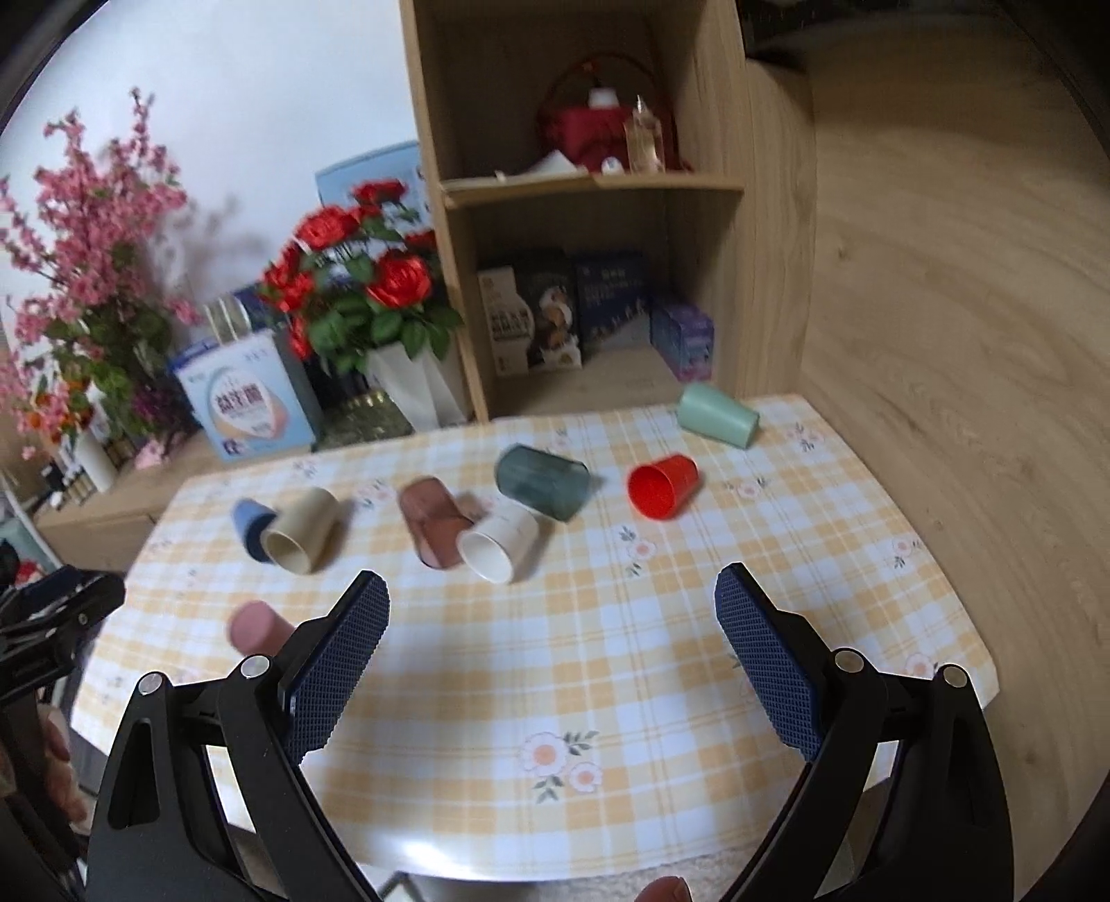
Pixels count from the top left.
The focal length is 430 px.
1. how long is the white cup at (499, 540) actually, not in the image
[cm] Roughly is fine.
Best guess, 9 cm.
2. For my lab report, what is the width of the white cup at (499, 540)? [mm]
The white cup at (499, 540): about 62 mm.
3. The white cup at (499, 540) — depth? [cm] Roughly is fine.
I'd estimate 41 cm.
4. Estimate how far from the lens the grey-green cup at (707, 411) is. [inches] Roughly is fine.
It's about 22 in away.
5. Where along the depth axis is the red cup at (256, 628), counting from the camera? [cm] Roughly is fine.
I'd estimate 29 cm.
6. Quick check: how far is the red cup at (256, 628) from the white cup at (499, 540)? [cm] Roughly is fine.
25 cm or so.
